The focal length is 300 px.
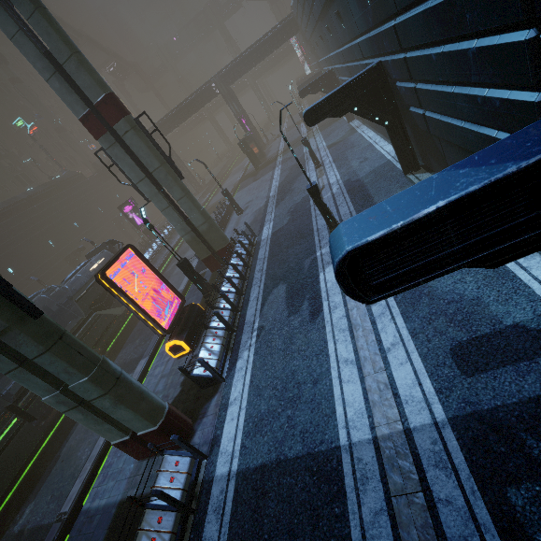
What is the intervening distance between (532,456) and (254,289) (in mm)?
10837

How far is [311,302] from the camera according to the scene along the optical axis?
10.9 meters

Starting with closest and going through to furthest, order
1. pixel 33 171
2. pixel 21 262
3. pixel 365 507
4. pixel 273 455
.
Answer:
pixel 365 507 → pixel 273 455 → pixel 21 262 → pixel 33 171

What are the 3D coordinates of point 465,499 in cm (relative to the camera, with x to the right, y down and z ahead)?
(311, 364, 474)

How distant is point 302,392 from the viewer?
8101 mm

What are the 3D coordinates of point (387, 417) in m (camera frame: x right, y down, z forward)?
(2.49, 3.12, 6.34)

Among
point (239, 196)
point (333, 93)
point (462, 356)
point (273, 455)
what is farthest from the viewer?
point (239, 196)

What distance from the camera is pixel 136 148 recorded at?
14.8 metres

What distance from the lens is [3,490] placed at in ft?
44.3

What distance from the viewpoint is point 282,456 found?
23.2 feet

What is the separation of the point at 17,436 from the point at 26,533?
166 inches

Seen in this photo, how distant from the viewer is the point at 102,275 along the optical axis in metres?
11.0

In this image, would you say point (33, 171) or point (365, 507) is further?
point (33, 171)

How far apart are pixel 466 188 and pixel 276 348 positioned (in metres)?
8.50

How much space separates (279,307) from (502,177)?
32.3 feet

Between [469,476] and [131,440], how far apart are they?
28.1 feet

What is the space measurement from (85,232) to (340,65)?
40.8m

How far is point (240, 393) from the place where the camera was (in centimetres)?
943

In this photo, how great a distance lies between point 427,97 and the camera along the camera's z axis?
8.96 meters

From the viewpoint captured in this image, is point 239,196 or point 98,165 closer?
point 239,196

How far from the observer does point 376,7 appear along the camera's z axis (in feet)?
33.0

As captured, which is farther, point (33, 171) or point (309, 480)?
point (33, 171)

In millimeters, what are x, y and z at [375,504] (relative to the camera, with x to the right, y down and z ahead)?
(1884, 4189, 5378)
